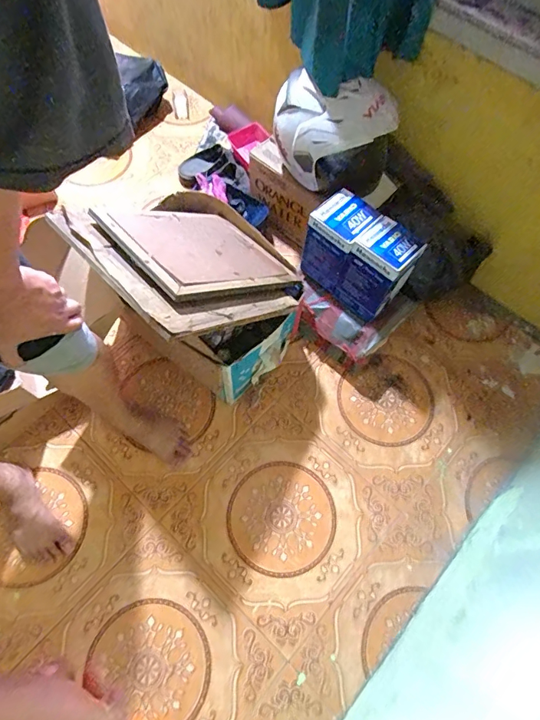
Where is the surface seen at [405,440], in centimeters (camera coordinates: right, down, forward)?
(34.0, 20.1, 109.3)

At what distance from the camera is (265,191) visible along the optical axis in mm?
1265

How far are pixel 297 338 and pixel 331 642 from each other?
2.345ft

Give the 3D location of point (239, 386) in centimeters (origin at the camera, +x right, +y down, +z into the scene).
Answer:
(-7.1, 6.2, 102.6)

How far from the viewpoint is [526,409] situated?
3.734ft

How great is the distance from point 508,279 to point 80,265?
113.9 cm

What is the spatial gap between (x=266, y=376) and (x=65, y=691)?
0.921 m

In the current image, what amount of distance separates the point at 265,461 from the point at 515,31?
3.447ft

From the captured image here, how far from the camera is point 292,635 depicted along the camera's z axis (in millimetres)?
919

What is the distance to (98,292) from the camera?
1.123 m

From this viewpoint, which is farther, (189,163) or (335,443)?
(189,163)

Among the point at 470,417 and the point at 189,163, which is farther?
the point at 189,163

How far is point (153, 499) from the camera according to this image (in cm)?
102.4

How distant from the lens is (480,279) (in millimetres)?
1322

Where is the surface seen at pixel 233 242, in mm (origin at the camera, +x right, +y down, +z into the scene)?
(-83, -269, 994)

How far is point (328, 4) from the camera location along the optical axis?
32.12 inches

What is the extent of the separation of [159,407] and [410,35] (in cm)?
101.9

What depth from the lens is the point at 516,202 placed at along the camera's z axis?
119.5 cm

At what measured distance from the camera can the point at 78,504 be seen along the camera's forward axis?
1.014 meters

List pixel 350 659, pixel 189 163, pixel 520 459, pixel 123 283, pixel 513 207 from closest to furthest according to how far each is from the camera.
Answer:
pixel 123 283 → pixel 350 659 → pixel 520 459 → pixel 513 207 → pixel 189 163

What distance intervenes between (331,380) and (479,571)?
530mm

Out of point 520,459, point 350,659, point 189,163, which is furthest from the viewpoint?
point 189,163
